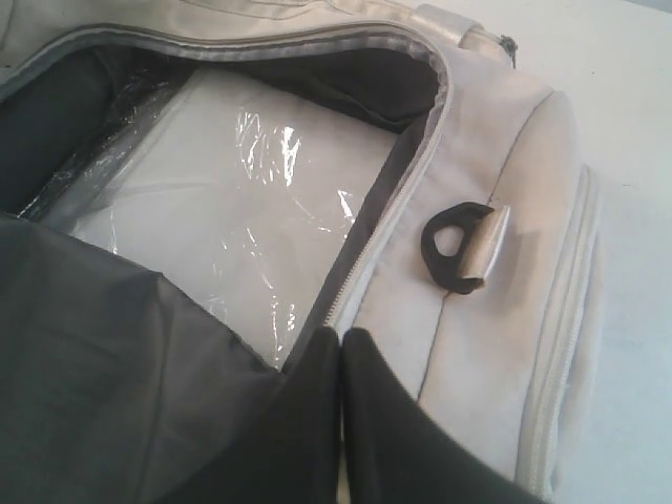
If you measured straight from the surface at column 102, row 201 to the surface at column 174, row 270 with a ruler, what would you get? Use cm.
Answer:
about 8 cm
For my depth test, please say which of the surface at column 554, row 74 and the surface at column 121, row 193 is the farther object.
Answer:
the surface at column 554, row 74
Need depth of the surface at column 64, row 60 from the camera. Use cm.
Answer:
about 38 cm
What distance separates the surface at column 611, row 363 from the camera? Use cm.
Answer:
about 37 cm
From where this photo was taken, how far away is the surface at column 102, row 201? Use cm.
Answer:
about 39 cm
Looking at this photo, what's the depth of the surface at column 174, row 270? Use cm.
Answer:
about 36 cm
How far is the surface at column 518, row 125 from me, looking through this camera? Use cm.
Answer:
about 26 cm
